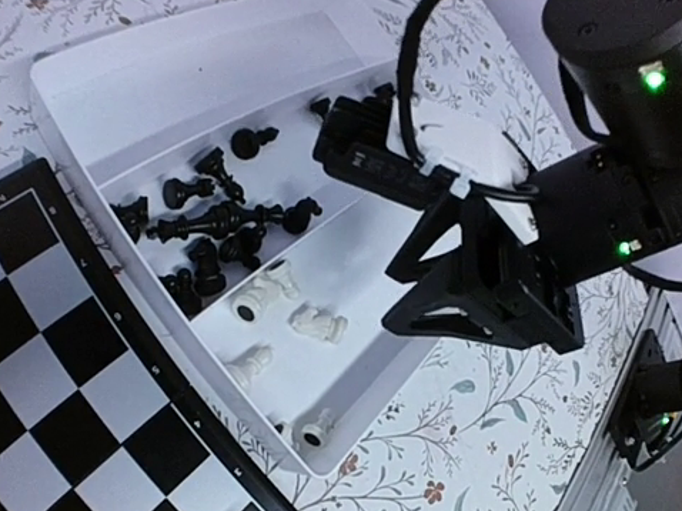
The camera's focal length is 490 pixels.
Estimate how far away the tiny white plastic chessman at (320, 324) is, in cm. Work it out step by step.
Physical size ≈ 3.2 cm
Opposite edges: (293, 315), (344, 332)
Apparent size = √((344 - 293)² + (332 - 315)²) = 54 px
Depth = focal length · physical size / apparent size = 490 · 3.2 / 54 = 29.0 cm
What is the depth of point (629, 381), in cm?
53.9
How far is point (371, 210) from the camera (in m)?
0.34
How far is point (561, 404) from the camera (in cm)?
44.2
